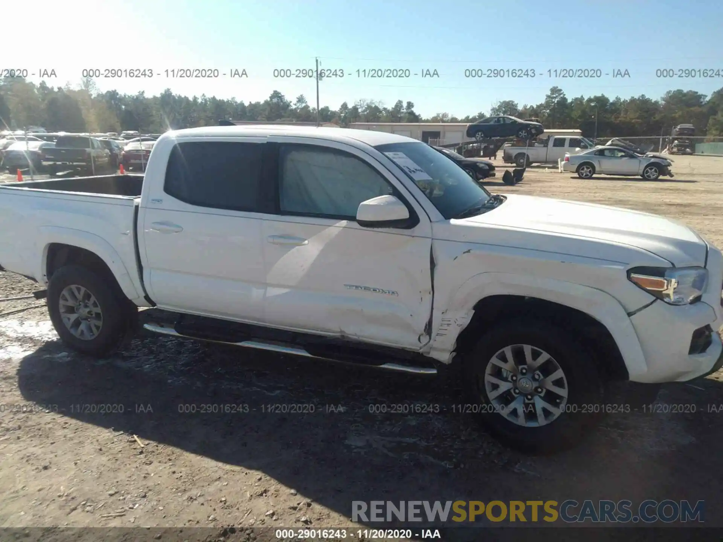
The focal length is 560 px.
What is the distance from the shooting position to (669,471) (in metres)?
3.36

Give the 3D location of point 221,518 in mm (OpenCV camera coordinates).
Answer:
(-756, 1336, 3012)

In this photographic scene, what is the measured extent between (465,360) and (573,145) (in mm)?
33199

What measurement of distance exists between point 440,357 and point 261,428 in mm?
1348

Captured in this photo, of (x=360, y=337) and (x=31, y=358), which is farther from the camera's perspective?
(x=31, y=358)

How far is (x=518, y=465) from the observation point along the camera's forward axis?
3461 millimetres

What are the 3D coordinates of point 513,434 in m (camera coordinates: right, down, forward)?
(0.96, 1.04, 3.52)

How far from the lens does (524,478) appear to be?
10.9 ft

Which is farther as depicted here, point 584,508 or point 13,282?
point 13,282

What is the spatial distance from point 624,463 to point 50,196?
5066 mm

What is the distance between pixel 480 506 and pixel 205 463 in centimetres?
170

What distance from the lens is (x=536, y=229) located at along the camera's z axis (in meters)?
3.46

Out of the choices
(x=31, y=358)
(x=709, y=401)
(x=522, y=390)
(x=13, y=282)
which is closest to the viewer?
(x=522, y=390)

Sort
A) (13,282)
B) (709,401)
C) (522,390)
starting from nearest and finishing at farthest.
(522,390), (709,401), (13,282)

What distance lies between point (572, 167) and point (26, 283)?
23678 millimetres

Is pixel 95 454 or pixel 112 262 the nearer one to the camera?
pixel 95 454

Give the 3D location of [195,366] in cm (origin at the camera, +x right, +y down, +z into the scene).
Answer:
(-148, 85, 498)

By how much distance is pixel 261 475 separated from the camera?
11.1ft

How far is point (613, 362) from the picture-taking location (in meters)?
3.33

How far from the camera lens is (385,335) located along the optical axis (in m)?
3.82

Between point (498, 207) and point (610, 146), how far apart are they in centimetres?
2425

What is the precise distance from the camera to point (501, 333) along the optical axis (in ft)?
11.4

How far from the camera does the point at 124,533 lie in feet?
9.50
